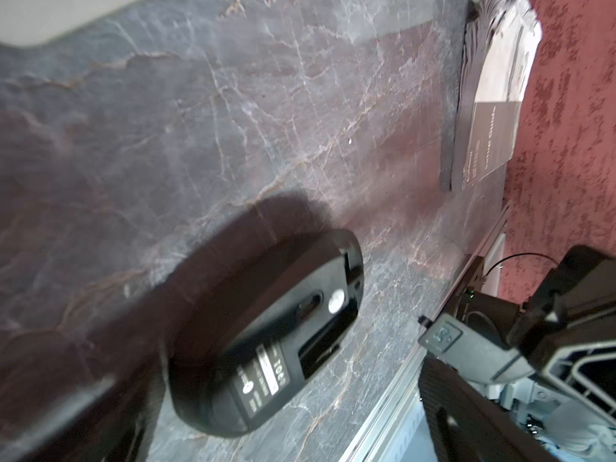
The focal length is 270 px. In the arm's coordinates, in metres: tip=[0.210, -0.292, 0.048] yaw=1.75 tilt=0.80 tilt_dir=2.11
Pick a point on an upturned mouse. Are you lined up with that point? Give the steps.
Upturned mouse: at (263, 344)
Going straight down, the gripper lands at: (274, 360)
Error right in the picture ≈ -0.005 m
Error up in the picture ≈ 0.008 m
Picture right, in the arm's axes = (cos(yaw), sin(yaw)) = (cos(1.75), sin(1.75)) = (-0.178, 0.984)
Picture up, in the arm's axes = (-sin(yaw), cos(yaw)) = (-0.984, -0.178)
Move = error right * picture right + error up * picture up = -0.005 * (-0.178, 0.984) + 0.008 * (-0.984, -0.178) = (-0.007, -0.006) m
Target = tip + move = (0.210, -0.292) + (-0.007, -0.006) = (0.203, -0.298) m
Length of the move = sqrt((-0.007)^2 + (-0.006)^2) = 0.009 m
Lined up (within 0.02 m)? 0.009 < 0.02, so yes
